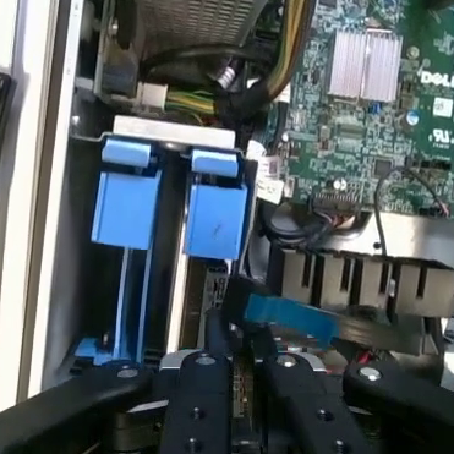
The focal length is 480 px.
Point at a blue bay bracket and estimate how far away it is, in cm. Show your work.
Location: (217, 202)
Edges: (214, 258), (221, 152)
Size in pixels = √((221 - 214)² + (258 - 152)²) = 106 px
Real size ≈ 3.9 cm
Distance from the camera = focal length × real size / size in pixels = 480 × 3.9 / 106 = 17.7 cm
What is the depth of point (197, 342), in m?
0.183
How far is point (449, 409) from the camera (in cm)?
8.6
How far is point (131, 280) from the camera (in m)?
0.208
